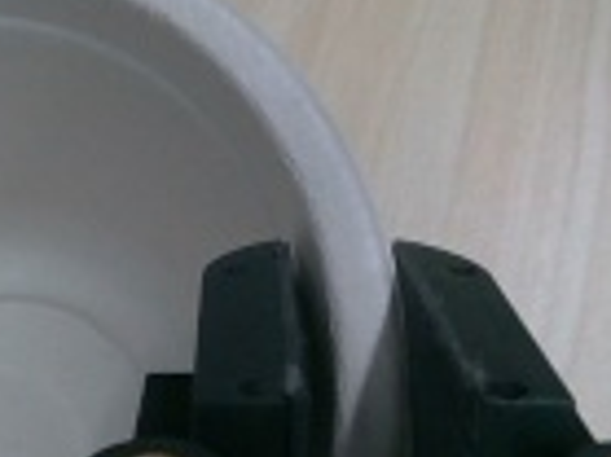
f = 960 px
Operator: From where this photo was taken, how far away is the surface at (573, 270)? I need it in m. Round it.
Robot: 0.18 m or so.
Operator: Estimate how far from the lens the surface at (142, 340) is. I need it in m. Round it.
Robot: The depth is 0.14 m.
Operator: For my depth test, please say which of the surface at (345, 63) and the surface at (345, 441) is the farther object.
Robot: The surface at (345, 63) is more distant.
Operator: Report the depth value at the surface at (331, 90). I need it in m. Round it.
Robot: It's roughly 0.19 m from the lens.
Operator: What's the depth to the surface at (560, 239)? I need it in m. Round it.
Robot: Somewhere near 0.18 m.
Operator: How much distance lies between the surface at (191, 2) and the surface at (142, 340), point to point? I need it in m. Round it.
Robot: approx 0.05 m
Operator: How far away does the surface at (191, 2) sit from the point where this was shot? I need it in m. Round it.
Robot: Close to 0.11 m.
